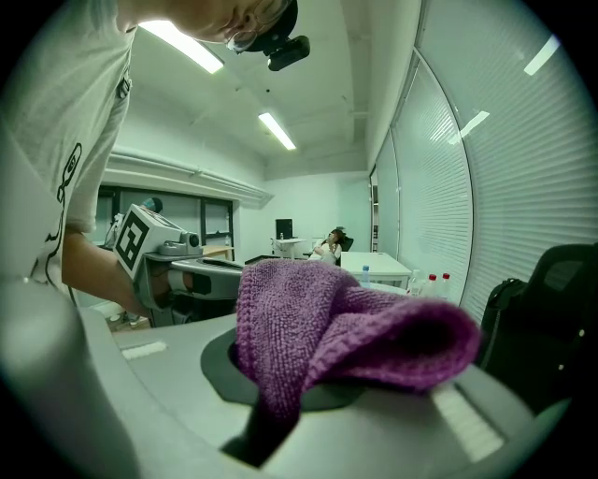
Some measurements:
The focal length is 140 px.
Less than 5.5 m between the lens and pixel column 190, row 204? Write 1 for yes and 0 for no.
Answer: 1
I'm wondering how far pixel column 319, row 224 is from pixel column 371, row 126.
Answer: ~2.60 m.
Tell me the distance from the camera to pixel column 319, row 224.
Answer: ~3.82 m.
I wonder if pixel column 291, row 152 is further away from the camera than pixel column 421, row 243. Write 1 for yes and 0 for no.
Answer: 1
I'd like to know which is nearer the camera: pixel column 346, row 198 or pixel column 371, row 126.
Answer: Pixel column 371, row 126.
